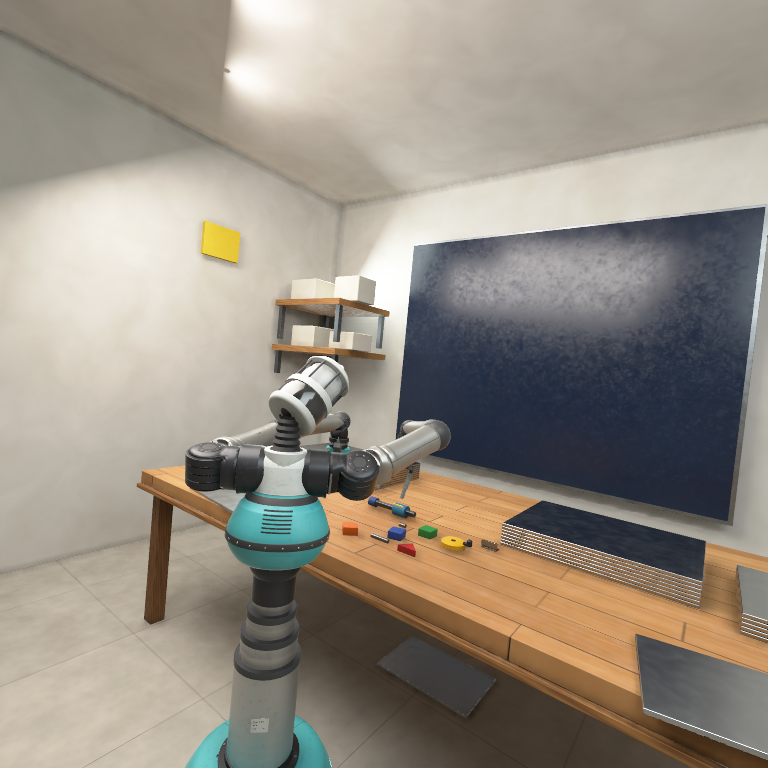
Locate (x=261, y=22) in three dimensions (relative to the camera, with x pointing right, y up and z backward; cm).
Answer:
(-58.0, 171.2, -210.5)

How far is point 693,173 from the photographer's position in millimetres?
2691

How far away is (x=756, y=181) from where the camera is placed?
2512 mm

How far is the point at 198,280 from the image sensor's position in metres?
3.318

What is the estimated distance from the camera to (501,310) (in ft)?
10.592

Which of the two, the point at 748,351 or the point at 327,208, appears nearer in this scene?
the point at 748,351

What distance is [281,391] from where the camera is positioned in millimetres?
1045

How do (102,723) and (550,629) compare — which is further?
(102,723)

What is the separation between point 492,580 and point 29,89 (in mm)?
3361

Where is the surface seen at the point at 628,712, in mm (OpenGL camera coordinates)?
(510, -685, -927)

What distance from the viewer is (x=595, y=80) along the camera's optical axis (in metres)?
2.286

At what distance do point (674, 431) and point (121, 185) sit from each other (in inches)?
146.20

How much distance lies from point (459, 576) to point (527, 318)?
216.9 centimetres

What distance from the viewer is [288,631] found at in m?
1.053

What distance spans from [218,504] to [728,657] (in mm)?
1695

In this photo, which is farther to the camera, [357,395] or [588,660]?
[357,395]

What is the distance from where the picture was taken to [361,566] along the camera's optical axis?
1.387m

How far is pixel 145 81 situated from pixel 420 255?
2135mm

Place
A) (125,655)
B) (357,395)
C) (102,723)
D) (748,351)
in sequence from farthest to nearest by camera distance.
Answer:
(357,395)
(748,351)
(125,655)
(102,723)

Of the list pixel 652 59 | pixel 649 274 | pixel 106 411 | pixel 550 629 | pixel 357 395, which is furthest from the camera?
pixel 357 395

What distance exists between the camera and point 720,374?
2456 millimetres

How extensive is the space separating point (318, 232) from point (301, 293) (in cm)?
79.8

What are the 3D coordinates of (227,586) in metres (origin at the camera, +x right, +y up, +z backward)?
(-0.929, -1.202, -2.638)
